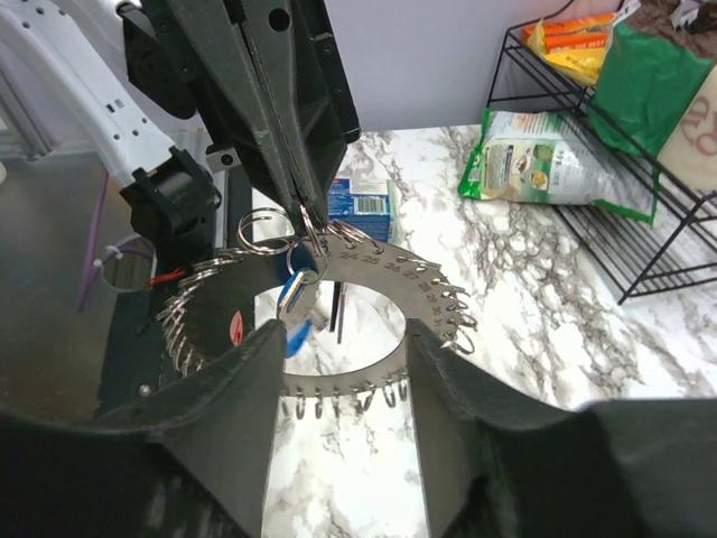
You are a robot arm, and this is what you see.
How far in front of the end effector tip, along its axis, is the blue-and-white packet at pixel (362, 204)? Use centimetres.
Around 33.8 cm
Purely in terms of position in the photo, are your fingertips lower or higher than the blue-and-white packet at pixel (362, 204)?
Lower
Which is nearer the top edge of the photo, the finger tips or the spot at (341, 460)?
The finger tips
